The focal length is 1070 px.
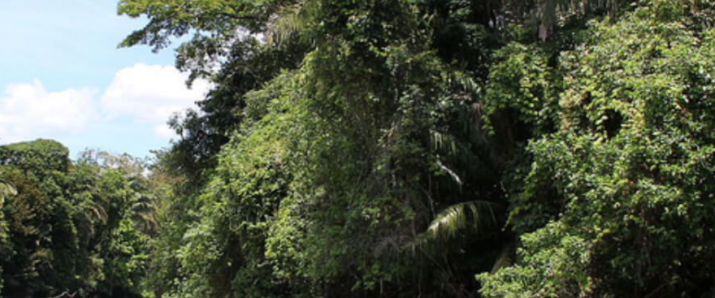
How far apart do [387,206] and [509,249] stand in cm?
218

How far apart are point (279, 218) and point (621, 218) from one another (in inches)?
326

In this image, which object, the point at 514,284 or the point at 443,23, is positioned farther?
the point at 443,23

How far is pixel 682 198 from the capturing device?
50.1 feet

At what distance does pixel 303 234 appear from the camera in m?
21.0

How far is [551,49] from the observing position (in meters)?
18.4

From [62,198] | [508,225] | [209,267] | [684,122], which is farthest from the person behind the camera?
[62,198]

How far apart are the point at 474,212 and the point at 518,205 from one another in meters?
1.21

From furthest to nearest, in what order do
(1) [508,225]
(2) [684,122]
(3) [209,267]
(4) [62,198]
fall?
(4) [62,198] → (3) [209,267] → (1) [508,225] → (2) [684,122]

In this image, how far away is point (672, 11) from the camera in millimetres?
16782

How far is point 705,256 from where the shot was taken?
1663cm

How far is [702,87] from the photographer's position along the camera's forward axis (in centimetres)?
1540

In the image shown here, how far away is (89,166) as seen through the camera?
67580 mm

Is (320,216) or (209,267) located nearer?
(320,216)

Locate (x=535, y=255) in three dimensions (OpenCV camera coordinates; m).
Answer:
(2.63, 1.60, 16.43)

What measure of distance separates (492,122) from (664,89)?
15.4ft

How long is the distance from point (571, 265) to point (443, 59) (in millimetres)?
5638

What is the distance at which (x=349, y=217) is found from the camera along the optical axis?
18.6 metres

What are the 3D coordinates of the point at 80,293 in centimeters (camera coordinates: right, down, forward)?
(-1678, 877, 6319)

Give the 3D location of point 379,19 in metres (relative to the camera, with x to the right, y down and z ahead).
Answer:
(0.35, -2.15, 18.05)

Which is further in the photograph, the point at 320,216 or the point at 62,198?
the point at 62,198

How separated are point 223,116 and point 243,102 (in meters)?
0.82

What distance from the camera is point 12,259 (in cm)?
5731
